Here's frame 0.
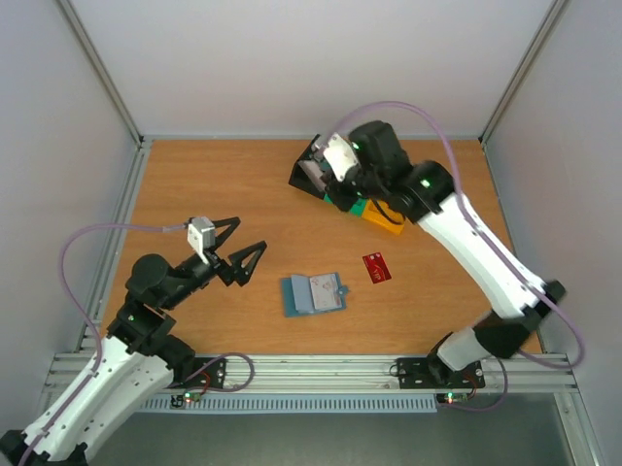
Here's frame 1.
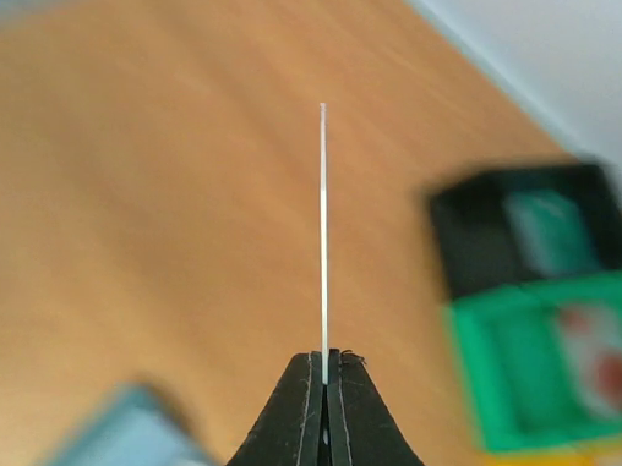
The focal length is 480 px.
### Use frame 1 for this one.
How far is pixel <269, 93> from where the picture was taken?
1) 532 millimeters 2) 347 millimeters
1) 532 millimeters

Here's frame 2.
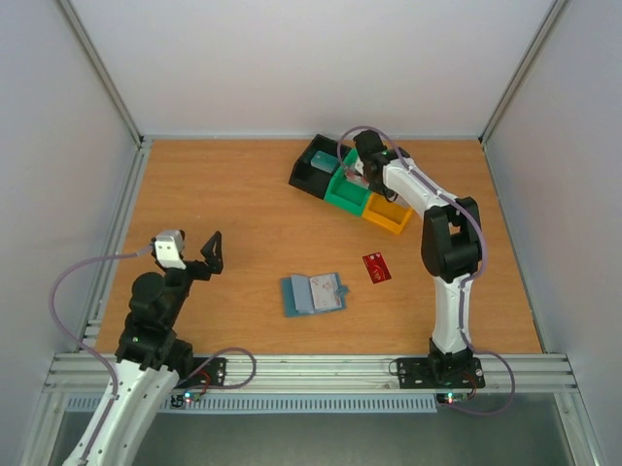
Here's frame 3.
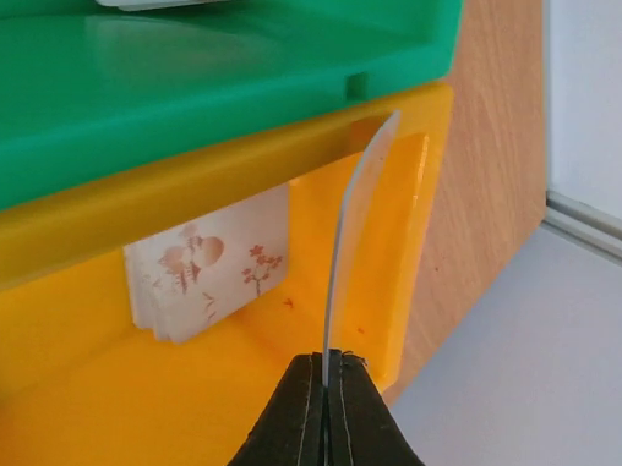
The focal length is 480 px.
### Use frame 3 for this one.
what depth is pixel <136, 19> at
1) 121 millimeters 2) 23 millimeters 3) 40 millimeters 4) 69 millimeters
1) 121 millimeters

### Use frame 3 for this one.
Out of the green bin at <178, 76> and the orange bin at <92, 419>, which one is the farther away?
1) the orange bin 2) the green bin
1) the orange bin

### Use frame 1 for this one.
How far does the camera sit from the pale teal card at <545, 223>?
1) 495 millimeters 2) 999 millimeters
1) 495 millimeters

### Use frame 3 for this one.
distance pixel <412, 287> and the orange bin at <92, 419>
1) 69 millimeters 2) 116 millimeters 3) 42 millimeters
2) 116 millimeters

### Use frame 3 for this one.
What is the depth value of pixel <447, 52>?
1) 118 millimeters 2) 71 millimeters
1) 118 millimeters

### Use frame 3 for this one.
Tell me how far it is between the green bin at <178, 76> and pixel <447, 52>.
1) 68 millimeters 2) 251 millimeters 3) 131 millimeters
1) 68 millimeters

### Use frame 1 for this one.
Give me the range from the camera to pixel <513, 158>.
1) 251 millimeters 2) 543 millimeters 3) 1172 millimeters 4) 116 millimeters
2) 543 millimeters

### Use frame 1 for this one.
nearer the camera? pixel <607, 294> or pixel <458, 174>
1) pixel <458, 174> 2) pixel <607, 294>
2) pixel <607, 294>

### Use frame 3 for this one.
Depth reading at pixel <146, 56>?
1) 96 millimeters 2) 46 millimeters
1) 96 millimeters

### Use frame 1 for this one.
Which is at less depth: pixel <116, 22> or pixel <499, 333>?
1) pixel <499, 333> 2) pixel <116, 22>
1) pixel <499, 333>

